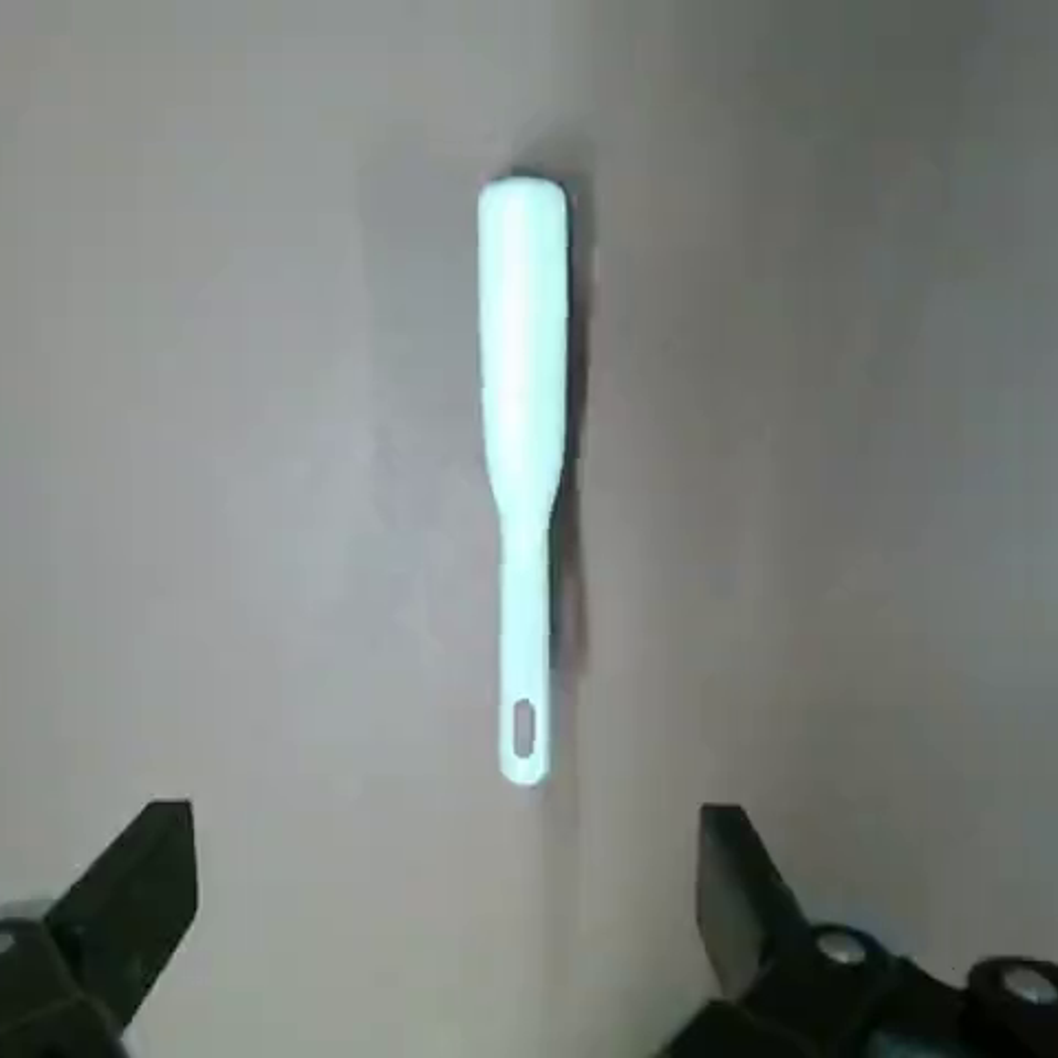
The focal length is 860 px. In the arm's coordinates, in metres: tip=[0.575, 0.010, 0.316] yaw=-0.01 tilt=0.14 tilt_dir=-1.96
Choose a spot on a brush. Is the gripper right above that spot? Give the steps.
Brush: at (521, 474)
Going straight down, the gripper lands at: (517, 510)
Error right in the picture ≈ 0.002 m
Error up in the picture ≈ 0.017 m
Picture right, in the arm's axes = (cos(yaw), sin(yaw)) = (cos(-0.01), sin(-0.01)) = (1.000, -0.010)
Picture up, in the arm's axes = (-sin(yaw), cos(yaw)) = (0.010, 1.000)
Move = error right · picture right + error up · picture up = 0.002 · (1.000, -0.010) + 0.017 · (0.010, 1.000) = (0.002, 0.017) m
Goal = tip + move = (0.575, 0.010) + (0.002, 0.017) = (0.577, 0.027) m
Distance to move = √(0.002² + 0.017²) = 0.017 m
Lined up (within 0.02 m)? 0.017 < 0.02, so yes
